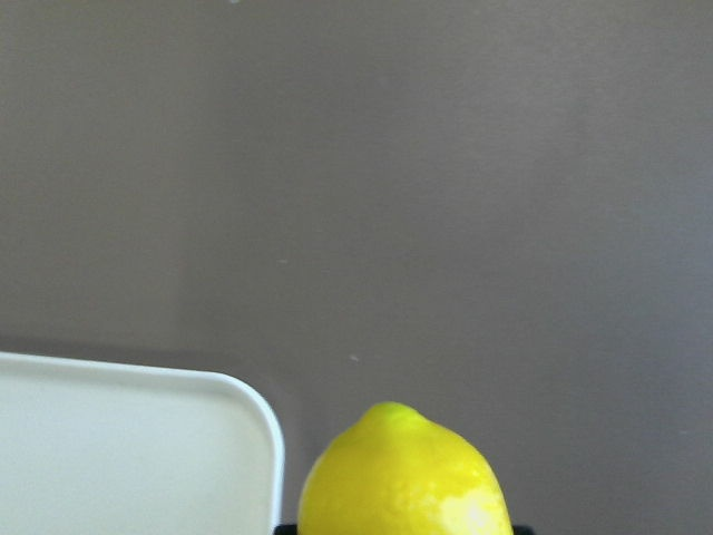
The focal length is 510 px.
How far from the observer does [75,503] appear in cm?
24.3

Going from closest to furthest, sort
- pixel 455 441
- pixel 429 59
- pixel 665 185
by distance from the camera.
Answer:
pixel 455 441, pixel 665 185, pixel 429 59

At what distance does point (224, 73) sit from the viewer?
10.67 inches

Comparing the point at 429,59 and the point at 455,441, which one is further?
the point at 429,59

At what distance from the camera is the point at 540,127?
0.246m

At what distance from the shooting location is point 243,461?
0.777 feet

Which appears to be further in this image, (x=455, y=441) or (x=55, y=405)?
(x=55, y=405)

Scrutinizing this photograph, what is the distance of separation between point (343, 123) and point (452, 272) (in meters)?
0.093

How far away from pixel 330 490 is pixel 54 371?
0.192m

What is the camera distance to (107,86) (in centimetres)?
27.8

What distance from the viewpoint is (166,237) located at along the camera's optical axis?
0.260m

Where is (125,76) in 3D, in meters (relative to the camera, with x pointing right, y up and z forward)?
(-0.126, 0.102, 0.278)

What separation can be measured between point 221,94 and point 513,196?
0.517ft

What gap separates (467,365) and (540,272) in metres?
0.054

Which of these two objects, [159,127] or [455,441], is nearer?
[455,441]

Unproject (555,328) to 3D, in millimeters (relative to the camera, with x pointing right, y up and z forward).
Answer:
(89, -28, 231)

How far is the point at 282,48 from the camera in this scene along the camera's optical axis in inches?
10.59

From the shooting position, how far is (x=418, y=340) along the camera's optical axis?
0.238 meters

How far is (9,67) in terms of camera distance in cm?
28.8

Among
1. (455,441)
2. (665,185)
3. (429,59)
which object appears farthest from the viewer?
(429,59)

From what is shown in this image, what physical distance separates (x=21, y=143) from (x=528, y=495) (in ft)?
1.019

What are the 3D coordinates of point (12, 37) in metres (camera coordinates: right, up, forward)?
(-0.197, 0.130, 0.291)

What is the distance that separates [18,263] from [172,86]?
0.402 ft
